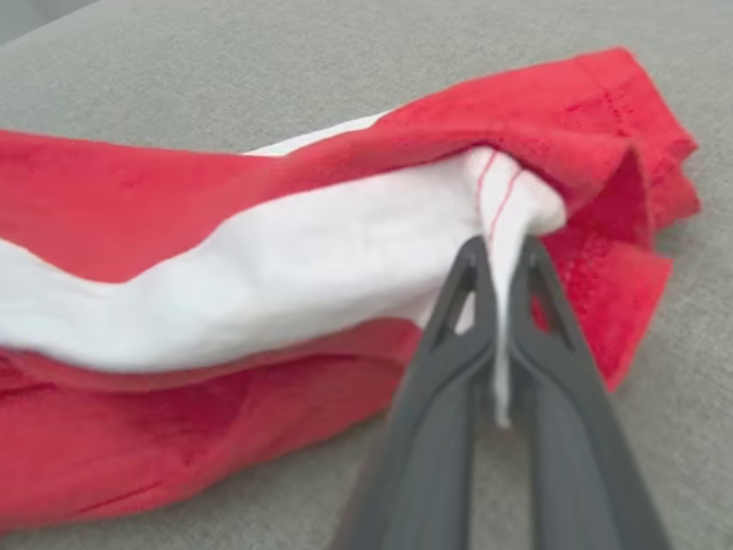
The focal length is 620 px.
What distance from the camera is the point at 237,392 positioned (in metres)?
0.160

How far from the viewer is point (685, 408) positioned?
14.0 cm

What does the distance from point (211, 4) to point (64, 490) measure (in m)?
0.363

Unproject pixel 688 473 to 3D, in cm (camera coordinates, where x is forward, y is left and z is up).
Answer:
(13.1, -7.1, -4.5)

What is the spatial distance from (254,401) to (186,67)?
0.862 feet

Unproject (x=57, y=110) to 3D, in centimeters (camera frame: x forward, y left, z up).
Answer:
(36.2, 16.0, 8.8)

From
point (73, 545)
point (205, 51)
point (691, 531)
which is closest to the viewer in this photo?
point (691, 531)

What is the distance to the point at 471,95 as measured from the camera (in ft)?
0.688

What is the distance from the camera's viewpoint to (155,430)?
165mm

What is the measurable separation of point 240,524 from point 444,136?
106 mm

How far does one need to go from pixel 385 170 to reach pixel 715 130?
14.9 centimetres

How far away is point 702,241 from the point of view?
0.172 meters

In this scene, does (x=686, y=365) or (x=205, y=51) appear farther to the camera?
(x=205, y=51)

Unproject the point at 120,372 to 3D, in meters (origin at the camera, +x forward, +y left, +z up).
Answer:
(0.147, 0.050, -0.020)

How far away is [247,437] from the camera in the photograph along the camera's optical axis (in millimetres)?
155

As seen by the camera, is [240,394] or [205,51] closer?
[240,394]

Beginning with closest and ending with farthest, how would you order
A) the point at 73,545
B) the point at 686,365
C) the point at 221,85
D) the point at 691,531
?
the point at 691,531 < the point at 686,365 < the point at 73,545 < the point at 221,85

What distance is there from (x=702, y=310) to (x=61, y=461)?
0.164m

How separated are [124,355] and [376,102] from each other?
0.174m

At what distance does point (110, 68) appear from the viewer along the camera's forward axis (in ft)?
1.281

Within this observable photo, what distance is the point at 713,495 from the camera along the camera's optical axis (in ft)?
0.412

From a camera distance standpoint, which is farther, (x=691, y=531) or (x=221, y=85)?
(x=221, y=85)

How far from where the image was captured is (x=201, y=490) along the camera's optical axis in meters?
0.161
